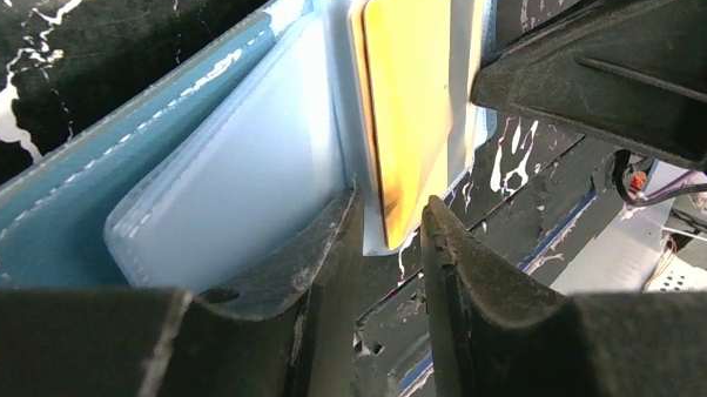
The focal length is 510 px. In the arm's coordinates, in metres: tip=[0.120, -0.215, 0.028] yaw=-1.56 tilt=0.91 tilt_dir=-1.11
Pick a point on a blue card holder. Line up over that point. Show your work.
Blue card holder: pixel (24, 240)
Spot straight below the gripper: (389, 199)
Gap right in the image ≈ -0.082 m
Gap up in the image ≈ 0.034 m (measured in the arm's xy plane; from this camera angle, the point appears below the landing spot)
Image right, in the arm's axes = (cos(yaw), sin(yaw)) = (cos(-1.56), sin(-1.56)) = (0.011, -1.000)
Image up, in the arm's axes = (-sin(yaw), cos(yaw)) = (1.000, 0.011)
Move = gap right × image right + gap up × image up = -0.082 × (0.011, -1.000) + 0.034 × (1.000, 0.011) = (0.033, 0.082) m
New position = tip + move = (0.120, -0.215) + (0.033, 0.082) = (0.153, -0.133) m
Length of the move = √(0.033² + 0.082²) = 0.088 m
Lined up before moving (within 0.02 m)? 0.088 ≥ 0.02, so no
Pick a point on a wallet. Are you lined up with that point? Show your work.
Wallet: pixel (317, 105)
Spot straight below the gripper: (389, 199)
Gap right in the image ≈ -0.019 m
Gap up in the image ≈ 0.035 m
Image right, in the arm's axes = (cos(yaw), sin(yaw)) = (cos(-1.56), sin(-1.56)) = (0.011, -1.000)
Image up, in the arm's axes = (-sin(yaw), cos(yaw)) = (1.000, 0.011)
Move = gap right × image right + gap up × image up = -0.019 × (0.011, -1.000) + 0.035 × (1.000, 0.011) = (0.035, 0.019) m
New position = tip + move = (0.120, -0.215) + (0.035, 0.019) = (0.155, -0.196) m
Length of the move = √(0.035² + 0.019²) = 0.040 m
Lined up (within 0.02 m)? 0.040 ≥ 0.02, so no
